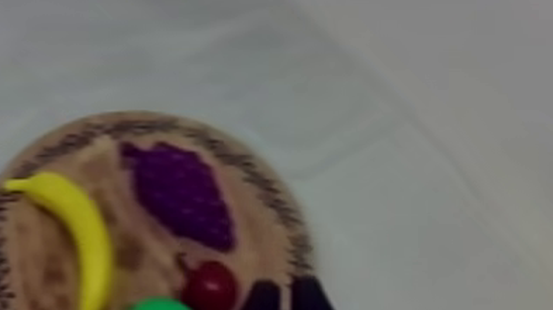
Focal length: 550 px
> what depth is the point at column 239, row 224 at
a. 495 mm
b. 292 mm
a.
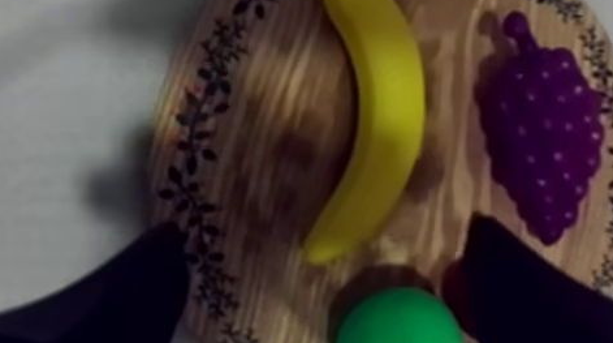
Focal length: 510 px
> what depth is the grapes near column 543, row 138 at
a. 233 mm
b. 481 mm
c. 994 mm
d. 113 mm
a.
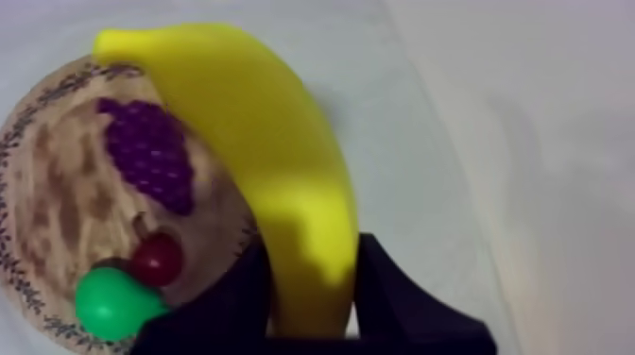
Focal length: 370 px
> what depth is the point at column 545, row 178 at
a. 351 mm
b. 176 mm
a.
